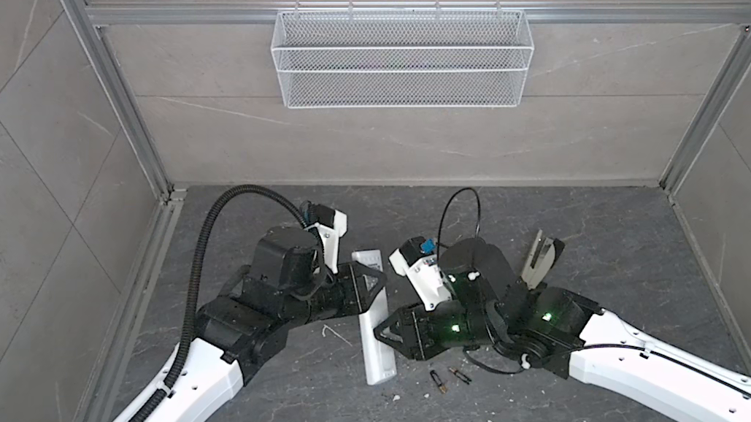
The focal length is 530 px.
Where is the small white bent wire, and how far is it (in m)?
(325, 326), 0.999 m
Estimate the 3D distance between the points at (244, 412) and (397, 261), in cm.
43.0
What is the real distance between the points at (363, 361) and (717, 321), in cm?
71.8
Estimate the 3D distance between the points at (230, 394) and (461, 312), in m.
0.27
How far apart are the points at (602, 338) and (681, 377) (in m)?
0.07
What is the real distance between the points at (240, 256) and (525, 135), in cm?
66.2
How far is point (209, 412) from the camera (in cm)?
50.4
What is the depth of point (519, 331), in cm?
54.5
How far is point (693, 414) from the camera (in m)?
0.47
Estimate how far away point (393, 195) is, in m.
1.22
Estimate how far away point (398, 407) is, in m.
0.90
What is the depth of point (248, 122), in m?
1.13
